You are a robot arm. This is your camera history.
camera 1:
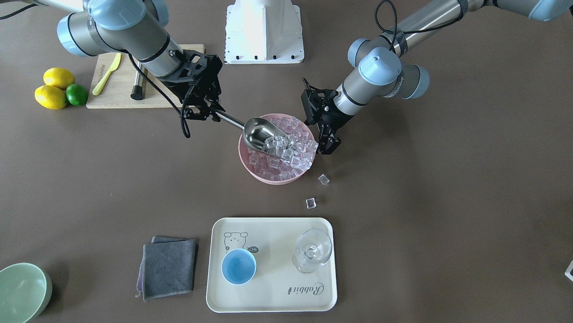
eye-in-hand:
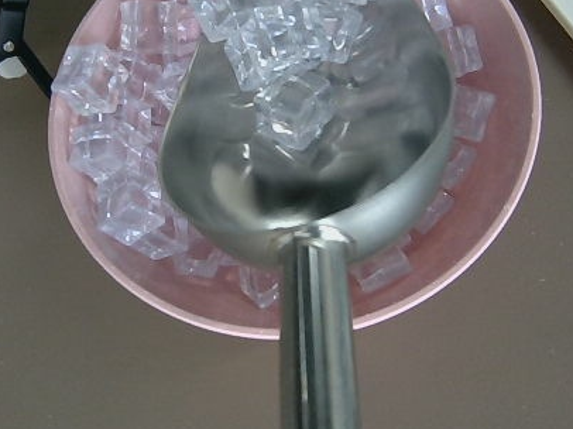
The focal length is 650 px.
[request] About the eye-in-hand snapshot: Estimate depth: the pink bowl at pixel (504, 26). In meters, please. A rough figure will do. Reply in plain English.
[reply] The pink bowl at pixel (504, 26) appears at a camera distance of 0.27 m.
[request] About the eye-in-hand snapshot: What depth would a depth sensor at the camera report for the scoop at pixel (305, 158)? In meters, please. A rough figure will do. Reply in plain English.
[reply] The estimated depth of the scoop at pixel (305, 158) from the camera is 0.16 m.
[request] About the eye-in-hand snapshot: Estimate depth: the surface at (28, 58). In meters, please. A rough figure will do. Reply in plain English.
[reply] The range from the camera to the surface at (28, 58) is 0.31 m.
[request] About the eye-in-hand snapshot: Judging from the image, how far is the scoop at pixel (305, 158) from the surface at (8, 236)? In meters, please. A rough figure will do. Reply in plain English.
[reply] A straight line from the scoop at pixel (305, 158) to the surface at (8, 236) would be 0.25 m long.
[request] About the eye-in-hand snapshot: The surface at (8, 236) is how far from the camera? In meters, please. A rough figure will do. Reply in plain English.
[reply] The surface at (8, 236) sits 0.35 m from the camera.
